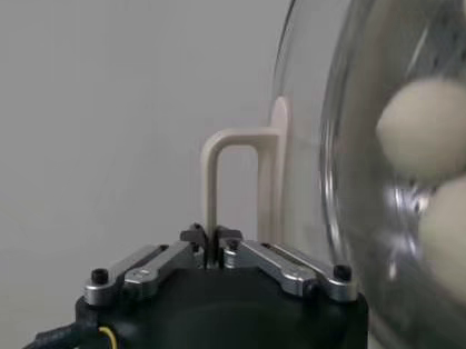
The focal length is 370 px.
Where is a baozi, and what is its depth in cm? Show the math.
Pixel: (428, 127)
Opposite edges: (412, 177), (445, 80)
Apparent size = sqrt((445 - 412)^2 + (177 - 80)^2) = 102 px
Physical size: about 7.6 cm
Depth = focal length * physical size / apparent size = 370 * 7.6 / 102 = 27.6 cm
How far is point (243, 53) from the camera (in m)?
0.53
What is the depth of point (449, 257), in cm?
21.5
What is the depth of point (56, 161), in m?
0.53
